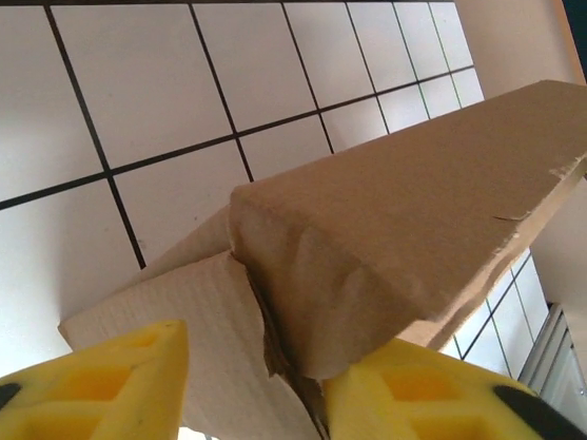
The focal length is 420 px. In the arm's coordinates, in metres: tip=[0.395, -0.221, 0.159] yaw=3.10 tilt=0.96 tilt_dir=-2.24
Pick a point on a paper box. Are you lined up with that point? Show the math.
Paper box: pixel (372, 244)
Spot straight below the gripper: (254, 341)
Offset right in the picture ≈ 0.003 m
Offset up in the picture ≈ 0.019 m
Picture right, in the arm's axes = (cos(yaw), sin(yaw)) = (cos(3.10), sin(3.10)) = (-0.999, 0.042)
Picture up, in the arm's axes = (-sin(yaw), cos(yaw)) = (-0.042, -0.999)
Move = offset right × picture right + offset up × picture up = 0.003 × (-0.999, 0.042) + 0.019 × (-0.042, -0.999) = (-0.004, -0.019) m
Target = tip + move = (0.395, -0.221) + (-0.004, -0.019) = (0.391, -0.240) m
Length of the move = √((-0.004)² + (-0.019)²) = 0.019 m
Lined up (within 0.02 m)? 0.019 < 0.02, so yes
